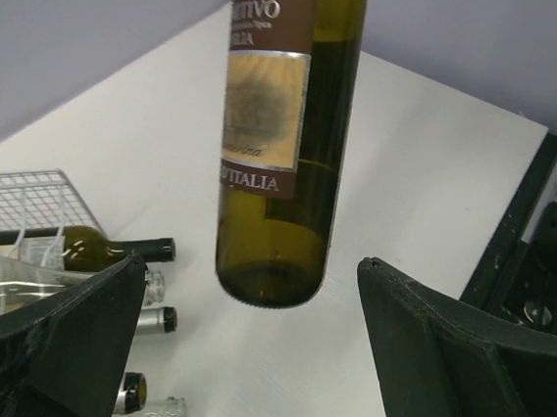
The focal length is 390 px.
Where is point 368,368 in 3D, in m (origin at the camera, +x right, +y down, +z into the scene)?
(0.100, 0.178, 0.423)

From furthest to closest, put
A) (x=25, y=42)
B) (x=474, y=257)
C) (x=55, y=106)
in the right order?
(x=55, y=106) > (x=25, y=42) > (x=474, y=257)

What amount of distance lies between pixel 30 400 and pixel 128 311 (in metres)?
0.056

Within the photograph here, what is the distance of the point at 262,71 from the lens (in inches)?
7.81

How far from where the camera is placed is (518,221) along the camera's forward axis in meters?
0.550

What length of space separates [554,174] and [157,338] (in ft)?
2.052

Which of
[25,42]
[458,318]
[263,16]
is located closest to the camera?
[458,318]

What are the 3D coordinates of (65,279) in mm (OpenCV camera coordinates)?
(-182, 61, 320)

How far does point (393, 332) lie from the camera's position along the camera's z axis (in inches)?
4.39

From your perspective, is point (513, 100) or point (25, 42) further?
point (513, 100)

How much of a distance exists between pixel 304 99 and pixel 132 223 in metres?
0.403

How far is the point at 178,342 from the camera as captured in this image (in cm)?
43.4

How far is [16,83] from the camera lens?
603mm

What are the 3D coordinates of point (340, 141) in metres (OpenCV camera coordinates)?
(0.035, -0.038, 0.219)

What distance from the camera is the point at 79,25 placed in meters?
0.643

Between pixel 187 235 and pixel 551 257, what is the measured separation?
462mm

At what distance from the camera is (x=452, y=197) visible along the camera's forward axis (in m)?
0.571

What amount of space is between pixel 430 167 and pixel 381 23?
331mm

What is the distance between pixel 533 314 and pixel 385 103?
411 mm

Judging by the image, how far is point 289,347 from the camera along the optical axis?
43.5 cm

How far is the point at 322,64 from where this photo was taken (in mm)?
197

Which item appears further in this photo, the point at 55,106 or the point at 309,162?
the point at 55,106

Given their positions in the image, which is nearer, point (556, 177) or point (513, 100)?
point (556, 177)
